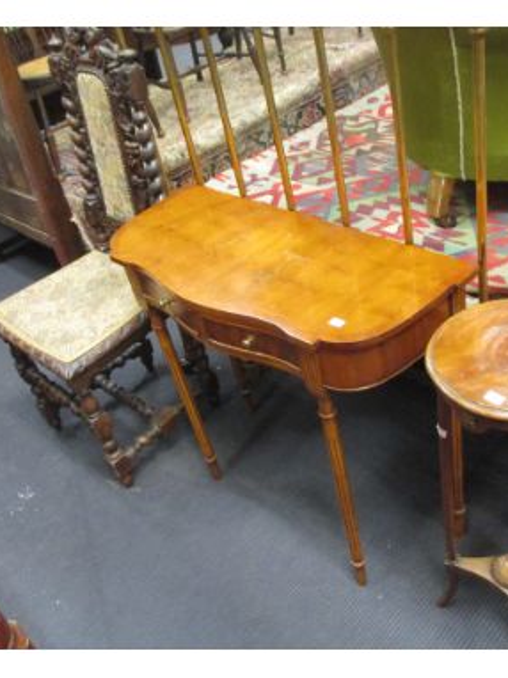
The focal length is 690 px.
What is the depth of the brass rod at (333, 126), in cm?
132.9
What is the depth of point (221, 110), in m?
1.54
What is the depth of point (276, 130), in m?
1.44
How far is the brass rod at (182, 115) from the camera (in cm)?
153.6
